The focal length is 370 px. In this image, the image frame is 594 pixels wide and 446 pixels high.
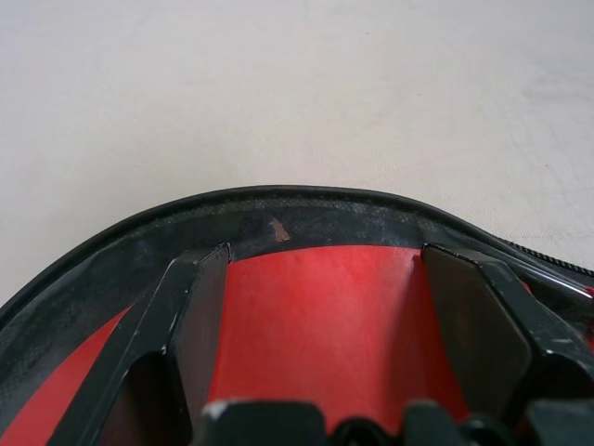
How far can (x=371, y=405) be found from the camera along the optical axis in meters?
0.088

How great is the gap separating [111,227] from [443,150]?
0.120 meters

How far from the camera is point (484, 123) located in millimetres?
142

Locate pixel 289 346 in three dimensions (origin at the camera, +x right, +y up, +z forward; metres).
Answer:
(-0.002, -0.032, 0.095)

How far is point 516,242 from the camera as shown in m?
0.118

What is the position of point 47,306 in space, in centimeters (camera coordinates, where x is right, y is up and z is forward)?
(-7.5, -2.5, 10.8)

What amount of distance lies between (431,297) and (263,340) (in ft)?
0.153

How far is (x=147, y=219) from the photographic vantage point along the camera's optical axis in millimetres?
115

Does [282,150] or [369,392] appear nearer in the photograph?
[369,392]

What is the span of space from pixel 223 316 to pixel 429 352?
0.179 feet

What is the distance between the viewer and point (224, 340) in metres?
0.096

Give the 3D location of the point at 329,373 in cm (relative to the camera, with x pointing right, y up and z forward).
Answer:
(0.8, -3.7, 9.1)

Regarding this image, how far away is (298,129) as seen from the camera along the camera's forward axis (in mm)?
145

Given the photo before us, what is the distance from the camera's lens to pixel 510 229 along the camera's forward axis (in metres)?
0.119

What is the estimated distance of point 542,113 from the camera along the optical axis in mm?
142

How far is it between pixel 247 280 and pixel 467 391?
6.1 cm

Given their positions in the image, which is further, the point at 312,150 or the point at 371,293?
the point at 312,150

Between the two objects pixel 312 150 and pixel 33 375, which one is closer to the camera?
pixel 33 375

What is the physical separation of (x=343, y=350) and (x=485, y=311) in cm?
3.8

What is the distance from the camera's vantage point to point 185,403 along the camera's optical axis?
0.063m
